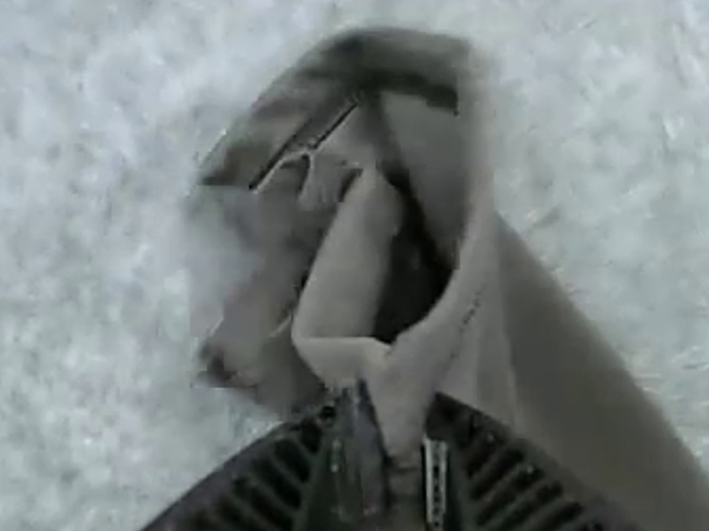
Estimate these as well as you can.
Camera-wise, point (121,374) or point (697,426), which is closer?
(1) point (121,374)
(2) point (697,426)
(1)

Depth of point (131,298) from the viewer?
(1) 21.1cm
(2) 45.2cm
(1)

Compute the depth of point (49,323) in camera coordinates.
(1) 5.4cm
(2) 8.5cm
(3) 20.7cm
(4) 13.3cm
(3)

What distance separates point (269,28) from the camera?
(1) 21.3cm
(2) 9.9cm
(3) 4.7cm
(1)

